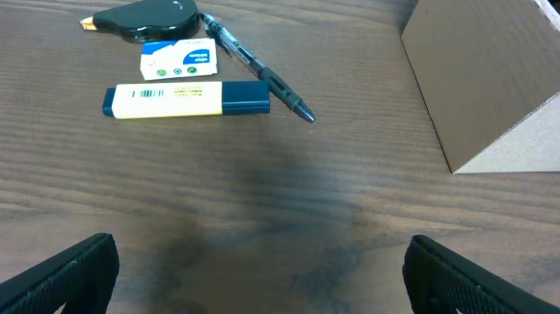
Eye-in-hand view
Quick sanity check: is the white eraser closer than 40 centimetres to the end effector tips? (Y/N) Answer: Y.
pointing at the highlighter at (158, 100): required horizontal and vertical move
In centimetres, please. Answer in a sentence. Answer: Move the gripper 6.8 centimetres to the left and 0.3 centimetres up.
how much to move the arm left or right and up or down so it lines up with the dark pen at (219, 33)
In centimetres, please. Tell me briefly. Answer: Just 3.3 centimetres to the left and 3.9 centimetres up.
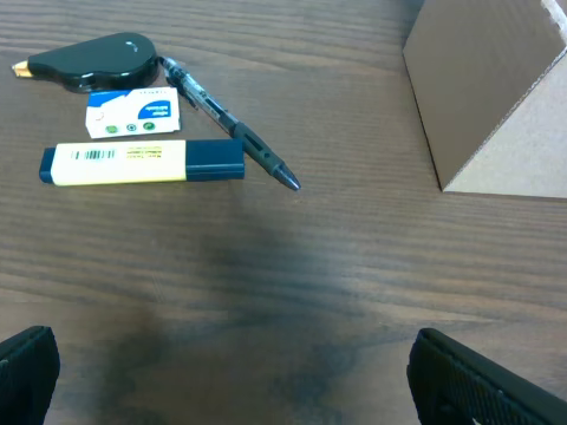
Quick sanity check: is the blue-and-white eraser at (126, 112) closer than 8 centimetres to the end effector tips? (Y/N) Answer: N.
pointing at the black tape dispenser: required horizontal and vertical move
In centimetres, please. Answer in a sentence. Answer: Move the gripper 8.1 centimetres to the left and 5.0 centimetres up.
how much to move the arm left or right and up or down so it lines up with the dark pen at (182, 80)
In centimetres, please. Tell me briefly. Answer: Just 3.3 centimetres to the left and 3.9 centimetres up.
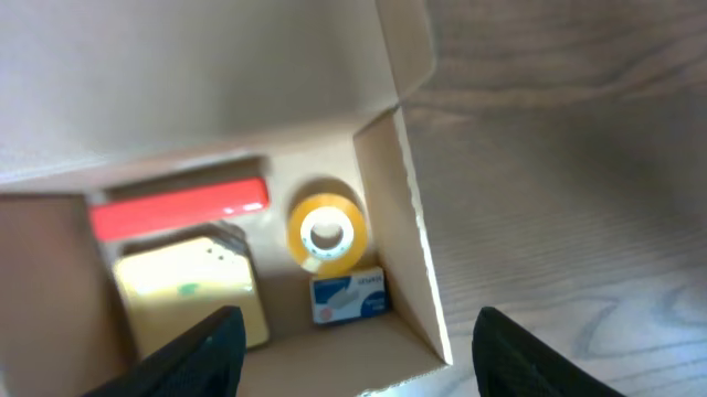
Quick sanity check: is the tape roll closer than 10 centimetres to the end effector tips? (Y/N) Answer: N.
